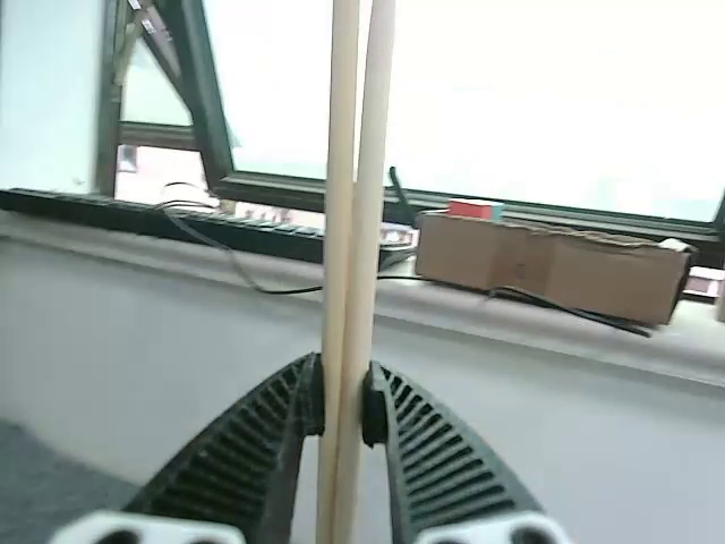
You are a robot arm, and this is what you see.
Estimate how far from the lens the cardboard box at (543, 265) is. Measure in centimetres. Around 34.1 cm.
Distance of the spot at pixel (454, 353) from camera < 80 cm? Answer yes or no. Yes.
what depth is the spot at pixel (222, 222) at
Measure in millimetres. Around 433 mm.
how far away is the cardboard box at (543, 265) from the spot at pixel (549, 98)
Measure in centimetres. Around 40.3 cm.
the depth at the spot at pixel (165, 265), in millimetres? Around 467 mm.
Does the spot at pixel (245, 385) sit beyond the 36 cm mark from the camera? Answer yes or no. Yes.
